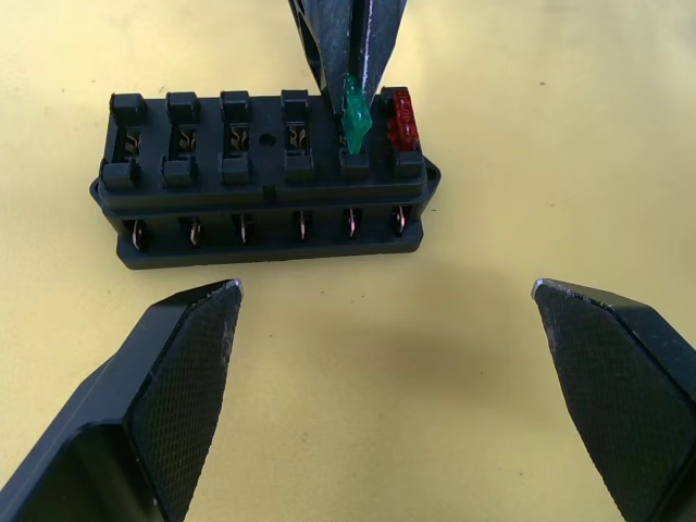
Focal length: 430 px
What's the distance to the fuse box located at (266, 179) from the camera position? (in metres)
0.121 metres

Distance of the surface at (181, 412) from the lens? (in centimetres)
6.8 centimetres

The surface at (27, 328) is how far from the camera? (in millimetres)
123 millimetres

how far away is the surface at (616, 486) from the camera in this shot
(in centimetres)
7.2 centimetres

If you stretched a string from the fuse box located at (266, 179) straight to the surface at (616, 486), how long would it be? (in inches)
4.1 inches

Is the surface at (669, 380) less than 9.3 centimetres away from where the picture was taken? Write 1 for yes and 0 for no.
1

